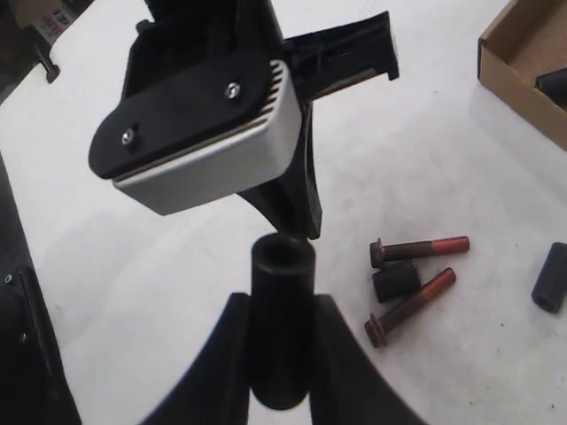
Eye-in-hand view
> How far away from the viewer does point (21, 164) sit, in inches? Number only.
20.8
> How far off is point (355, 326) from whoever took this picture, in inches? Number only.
12.2
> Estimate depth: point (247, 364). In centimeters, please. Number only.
10.4
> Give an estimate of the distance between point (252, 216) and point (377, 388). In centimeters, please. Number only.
30.5
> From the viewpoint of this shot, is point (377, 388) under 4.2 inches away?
yes
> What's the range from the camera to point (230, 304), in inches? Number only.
4.3
